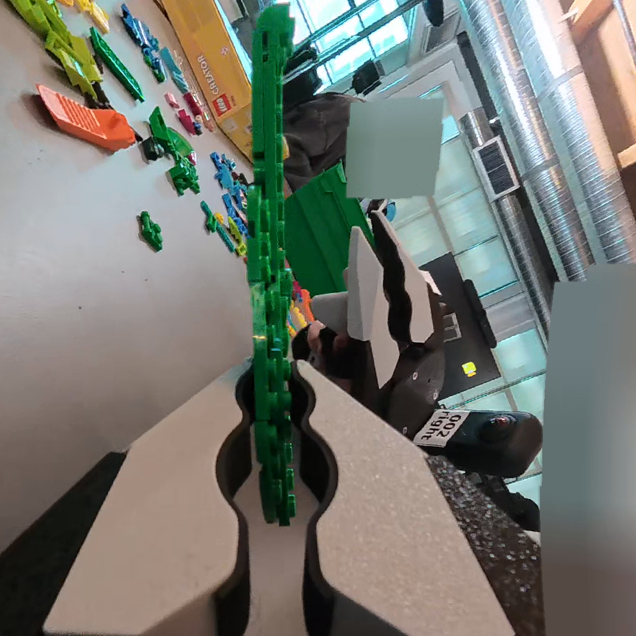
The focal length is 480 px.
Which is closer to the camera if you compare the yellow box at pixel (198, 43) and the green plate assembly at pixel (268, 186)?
The green plate assembly.
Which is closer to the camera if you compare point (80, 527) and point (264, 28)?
Point (80, 527).
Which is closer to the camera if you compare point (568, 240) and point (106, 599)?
Point (106, 599).
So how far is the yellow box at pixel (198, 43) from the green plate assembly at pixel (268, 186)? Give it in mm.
630 mm.
